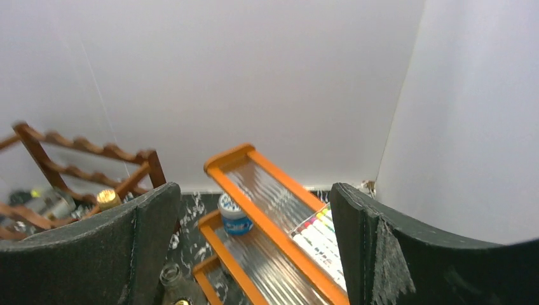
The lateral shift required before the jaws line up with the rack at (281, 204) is 0.028 metres to the right.
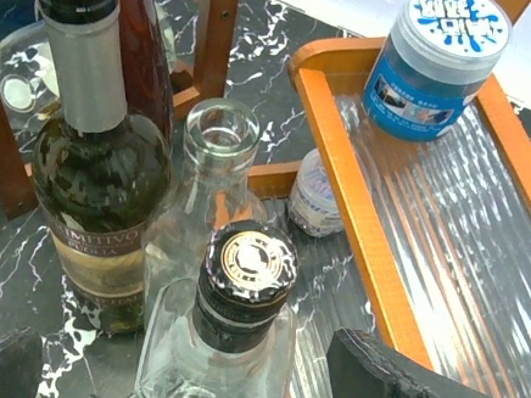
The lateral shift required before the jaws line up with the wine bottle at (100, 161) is 0.045 metres to the left.
